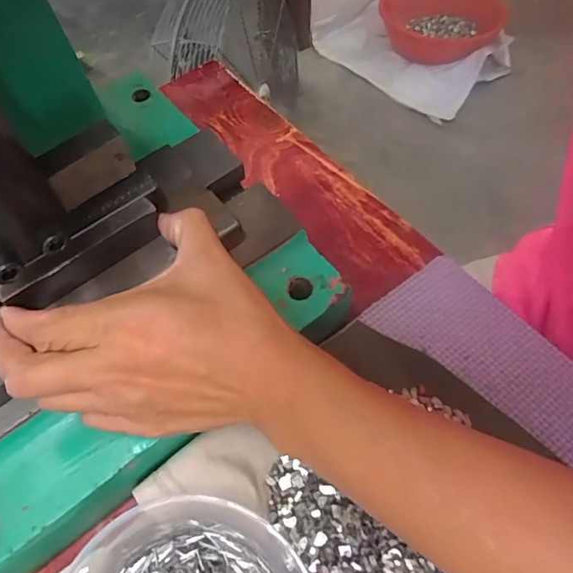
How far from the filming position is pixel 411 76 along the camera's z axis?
1488mm

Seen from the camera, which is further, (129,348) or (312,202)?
(312,202)

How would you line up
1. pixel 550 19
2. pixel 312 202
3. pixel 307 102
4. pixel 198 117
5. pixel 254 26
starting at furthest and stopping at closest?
pixel 550 19, pixel 307 102, pixel 254 26, pixel 198 117, pixel 312 202

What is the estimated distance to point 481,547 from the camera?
19.2 cm

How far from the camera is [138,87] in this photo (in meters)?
0.370

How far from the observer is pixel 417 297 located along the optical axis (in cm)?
33.7

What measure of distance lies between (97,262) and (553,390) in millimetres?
279

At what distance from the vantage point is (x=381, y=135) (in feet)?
4.544

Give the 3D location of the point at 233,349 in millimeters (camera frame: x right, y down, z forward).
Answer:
(-24, 26, 211)

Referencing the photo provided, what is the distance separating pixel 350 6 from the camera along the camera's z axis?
5.265 ft

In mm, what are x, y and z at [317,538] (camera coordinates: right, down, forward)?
(14, 126, 263)

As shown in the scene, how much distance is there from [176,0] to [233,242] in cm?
74.7

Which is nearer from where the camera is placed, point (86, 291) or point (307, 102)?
point (86, 291)

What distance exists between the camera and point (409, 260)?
359 millimetres

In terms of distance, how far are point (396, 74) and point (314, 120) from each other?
32.4 cm

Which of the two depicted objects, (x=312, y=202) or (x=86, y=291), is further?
(x=312, y=202)

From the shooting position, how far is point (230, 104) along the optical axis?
43.4 cm

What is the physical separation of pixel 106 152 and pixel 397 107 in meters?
1.388

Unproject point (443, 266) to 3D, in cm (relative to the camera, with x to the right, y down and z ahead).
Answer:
(10.9, -1.6, 34.8)

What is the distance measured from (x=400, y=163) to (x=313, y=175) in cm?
101.6

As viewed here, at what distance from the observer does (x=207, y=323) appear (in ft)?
0.683

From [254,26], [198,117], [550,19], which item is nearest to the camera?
[198,117]

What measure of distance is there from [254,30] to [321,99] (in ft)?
1.348
